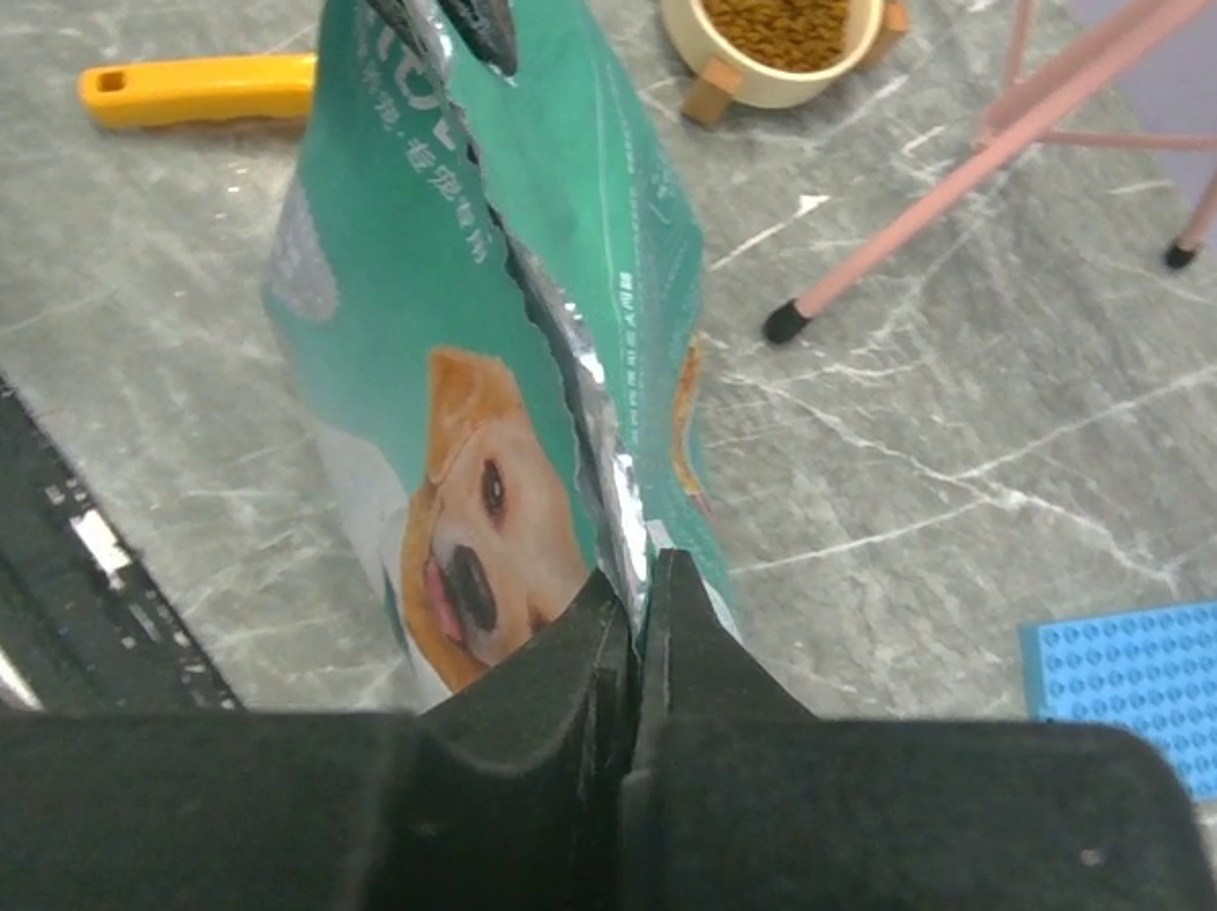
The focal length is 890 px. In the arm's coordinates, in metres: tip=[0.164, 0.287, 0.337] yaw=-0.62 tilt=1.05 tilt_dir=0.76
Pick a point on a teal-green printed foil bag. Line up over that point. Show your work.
Teal-green printed foil bag: at (486, 270)
Spot straight below the gripper: (481, 580)
Offset right in the picture ~ -0.027 m
Offset up in the picture ~ 0.057 m
Picture right, in the arm's axes = (cos(yaw), sin(yaw)) = (cos(-0.62), sin(-0.62)) = (0.814, -0.581)
Picture up, in the arm's axes = (-sin(yaw), cos(yaw)) = (0.581, 0.814)
Move = offset right * picture right + offset up * picture up = -0.027 * (0.814, -0.581) + 0.057 * (0.581, 0.814) = (0.011, 0.062) m
Goal = tip + move = (0.164, 0.287) + (0.011, 0.062) = (0.175, 0.349) m
Distance to move = sqrt(0.011**2 + 0.062**2) = 0.063 m
Lined up already (within 0.02 m)? 0.063 >= 0.02, so no
